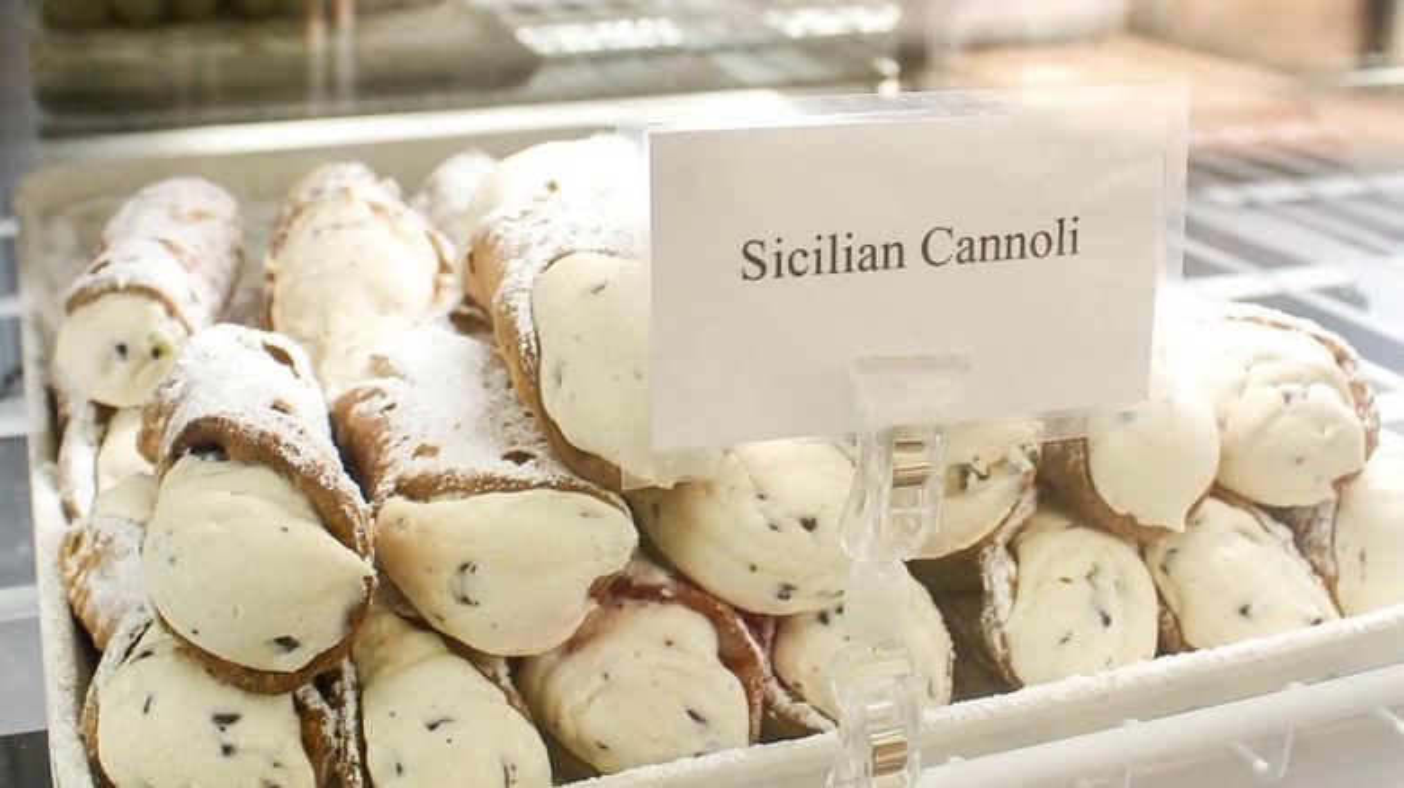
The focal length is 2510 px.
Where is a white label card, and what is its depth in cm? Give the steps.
Pixel: (900, 265)
Edge pixels: (652, 297), (1163, 232)
Span in the image = sqrt((1163 - 652)^2 + (297 - 232)^2) = 515 px
True span ≈ 9.3 cm
Distance from the camera = focal length * true span / span in the image = 2510 * 9.3 / 515 = 45.3 cm
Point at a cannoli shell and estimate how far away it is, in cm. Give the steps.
Pixel: (261, 441)
Edge pixels: (218, 330), (330, 668)
Span in the image = sqrt((330 - 218)^2 + (668 - 330)^2) = 356 px
True span ≈ 6.9 cm
Distance from the camera = focal length * true span / span in the image = 2510 * 6.9 / 356 = 48.6 cm
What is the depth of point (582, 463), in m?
0.48
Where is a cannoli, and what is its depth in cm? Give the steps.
Pixel: (252, 513)
Edge pixels: (220, 326), (281, 689)
Span in the image = sqrt((281 - 220)^2 + (689 - 326)^2) = 368 px
True span ≈ 6.8 cm
Distance from the camera = focal length * true span / span in the image = 2510 * 6.8 / 368 = 46.4 cm
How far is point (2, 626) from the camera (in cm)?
56.2
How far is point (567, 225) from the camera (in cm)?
51.1
